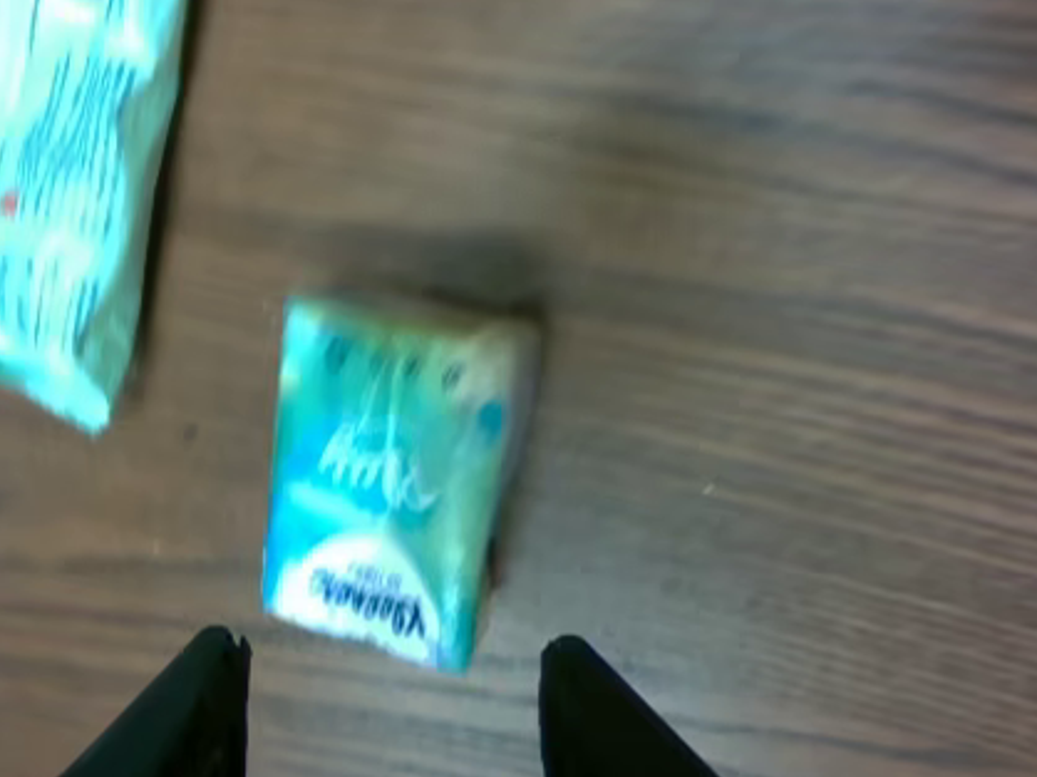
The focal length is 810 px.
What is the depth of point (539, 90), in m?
0.165
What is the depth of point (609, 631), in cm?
19.0
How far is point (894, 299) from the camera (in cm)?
15.7
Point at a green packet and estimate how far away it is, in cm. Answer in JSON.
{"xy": [403, 373], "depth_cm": 13.9}
